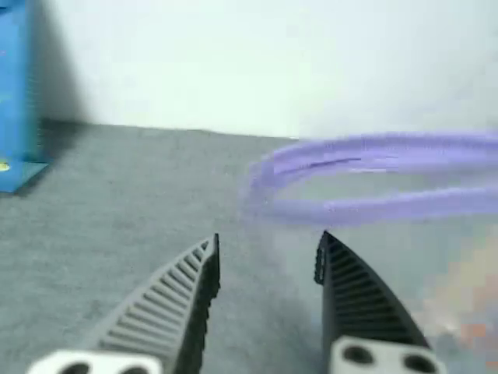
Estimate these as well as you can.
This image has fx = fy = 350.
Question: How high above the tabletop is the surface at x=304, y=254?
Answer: 0 cm

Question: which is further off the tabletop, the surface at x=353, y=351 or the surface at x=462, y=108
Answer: the surface at x=353, y=351

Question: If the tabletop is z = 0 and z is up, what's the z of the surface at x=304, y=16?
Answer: 17 cm

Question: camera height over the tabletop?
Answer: 32 cm

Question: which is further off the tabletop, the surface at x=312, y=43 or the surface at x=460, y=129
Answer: the surface at x=312, y=43

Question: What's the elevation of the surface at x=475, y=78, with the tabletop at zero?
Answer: 11 cm

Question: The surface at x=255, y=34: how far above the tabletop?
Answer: 15 cm

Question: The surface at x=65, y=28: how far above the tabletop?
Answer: 14 cm

